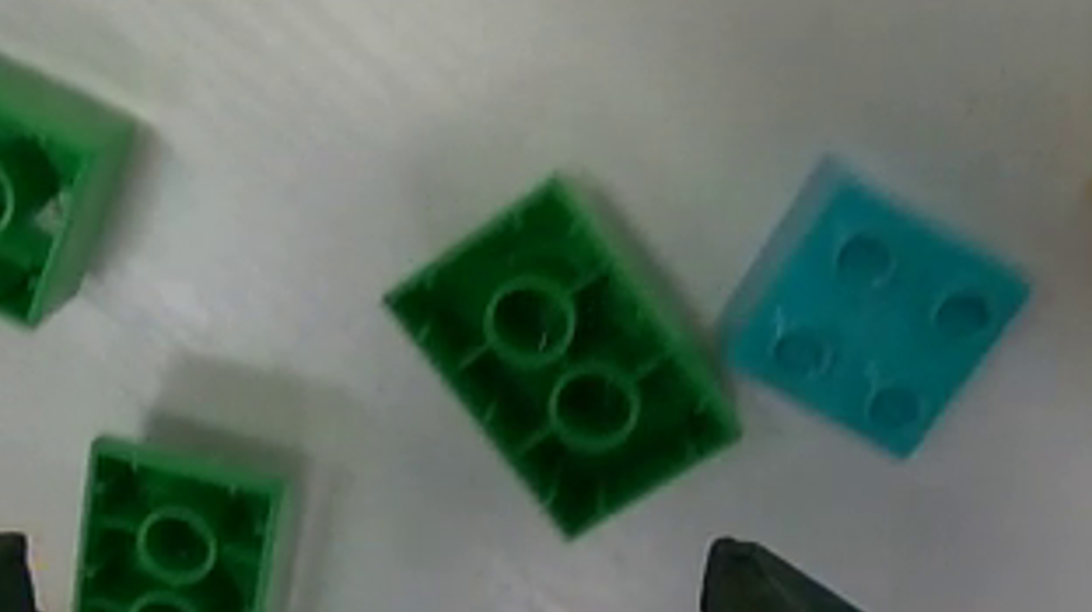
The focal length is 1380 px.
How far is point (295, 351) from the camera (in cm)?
23.0
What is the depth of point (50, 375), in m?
0.238
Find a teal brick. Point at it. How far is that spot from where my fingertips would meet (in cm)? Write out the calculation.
Where the fingertips would meet: pixel (361, 569), depth ≈ 14.9 cm
Teal brick: pixel (873, 309), depth ≈ 19.3 cm
Ahead = object depth − fingertip depth = 19.3 − 14.9 = 4.4 cm
Right of the fingertips ≈ 7.0 cm
Down from the fingertips ≈ -3.1 cm
Distance = √(ahead² + right² + down²) = √(4.4² + 7.0² + (-3.1)²) = 8.8 cm
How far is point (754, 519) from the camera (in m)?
0.228
